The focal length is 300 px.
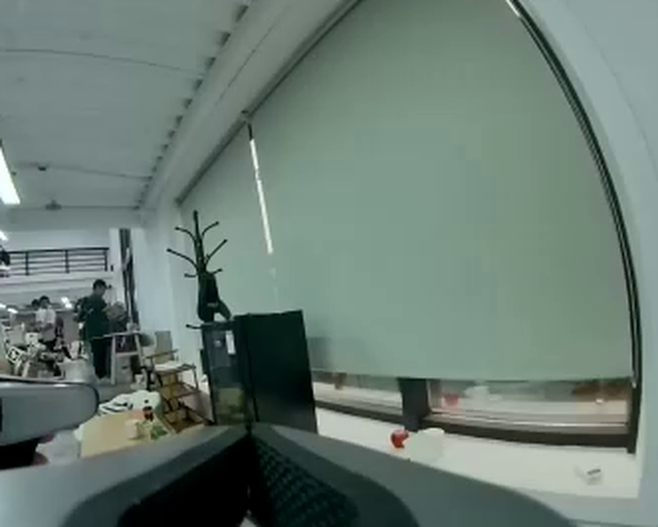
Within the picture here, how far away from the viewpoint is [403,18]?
1.23 meters

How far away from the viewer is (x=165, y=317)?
3.45 metres

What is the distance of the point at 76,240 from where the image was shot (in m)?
4.64

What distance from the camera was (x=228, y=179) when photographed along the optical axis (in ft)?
7.96

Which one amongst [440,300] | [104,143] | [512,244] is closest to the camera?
[512,244]

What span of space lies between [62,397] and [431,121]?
55.54 inches

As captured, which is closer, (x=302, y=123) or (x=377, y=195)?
(x=377, y=195)

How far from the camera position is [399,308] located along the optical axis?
1.36 m

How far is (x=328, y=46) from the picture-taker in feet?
5.15

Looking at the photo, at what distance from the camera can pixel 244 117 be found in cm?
215.6

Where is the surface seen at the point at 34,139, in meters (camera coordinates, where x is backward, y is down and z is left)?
(-1.814, -1.216, 2.585)

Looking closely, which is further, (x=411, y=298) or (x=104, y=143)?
(x=104, y=143)

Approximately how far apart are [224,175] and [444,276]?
203.0cm

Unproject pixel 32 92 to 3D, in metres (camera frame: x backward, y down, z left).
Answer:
(-1.383, -1.356, 2.089)

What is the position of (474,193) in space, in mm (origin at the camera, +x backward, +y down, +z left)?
(-1119, -265, -555)

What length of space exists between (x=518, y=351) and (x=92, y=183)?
4.17 metres

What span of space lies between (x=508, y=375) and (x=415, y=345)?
0.40m

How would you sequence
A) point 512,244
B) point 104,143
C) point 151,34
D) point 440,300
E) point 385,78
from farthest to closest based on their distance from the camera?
point 104,143
point 151,34
point 385,78
point 440,300
point 512,244

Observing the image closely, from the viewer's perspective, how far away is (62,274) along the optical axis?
4263mm

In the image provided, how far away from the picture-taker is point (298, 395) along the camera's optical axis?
1.38 m

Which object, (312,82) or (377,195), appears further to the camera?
(312,82)

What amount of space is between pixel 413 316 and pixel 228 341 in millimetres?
825

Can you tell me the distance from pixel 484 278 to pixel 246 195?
5.733 ft
